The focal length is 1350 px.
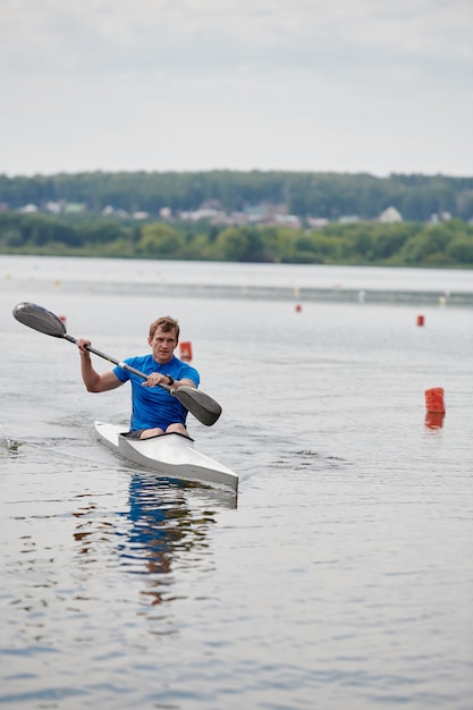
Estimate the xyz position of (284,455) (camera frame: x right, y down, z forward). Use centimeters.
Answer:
(65, 136, 1834)

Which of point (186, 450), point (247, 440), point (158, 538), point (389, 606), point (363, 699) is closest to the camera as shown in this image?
point (363, 699)

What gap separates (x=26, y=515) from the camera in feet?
44.4

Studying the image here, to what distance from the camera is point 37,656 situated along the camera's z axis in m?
9.09

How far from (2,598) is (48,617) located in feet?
2.04

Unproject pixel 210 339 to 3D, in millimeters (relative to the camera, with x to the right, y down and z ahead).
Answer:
(-827, -485, 42875)

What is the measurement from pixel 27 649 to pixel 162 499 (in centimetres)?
540

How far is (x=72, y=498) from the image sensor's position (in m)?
14.5

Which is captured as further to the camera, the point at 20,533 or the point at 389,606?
the point at 20,533

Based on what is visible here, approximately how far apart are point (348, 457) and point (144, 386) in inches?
146

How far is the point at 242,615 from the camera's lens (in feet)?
33.3

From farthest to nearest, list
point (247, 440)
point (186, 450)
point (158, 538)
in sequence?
point (247, 440) > point (186, 450) > point (158, 538)

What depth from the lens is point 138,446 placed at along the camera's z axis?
16391mm

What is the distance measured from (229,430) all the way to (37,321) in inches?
172

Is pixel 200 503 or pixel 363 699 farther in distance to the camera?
pixel 200 503

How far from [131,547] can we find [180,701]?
12.6ft

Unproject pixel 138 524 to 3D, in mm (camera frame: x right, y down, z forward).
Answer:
(-951, 1653, 13188)

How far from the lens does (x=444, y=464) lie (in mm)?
17766

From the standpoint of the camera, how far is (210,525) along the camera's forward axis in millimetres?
13281

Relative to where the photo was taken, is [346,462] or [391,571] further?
[346,462]

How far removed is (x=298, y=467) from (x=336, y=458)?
1.00 meters

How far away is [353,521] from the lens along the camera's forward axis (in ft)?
44.8

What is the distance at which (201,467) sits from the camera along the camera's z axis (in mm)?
15320
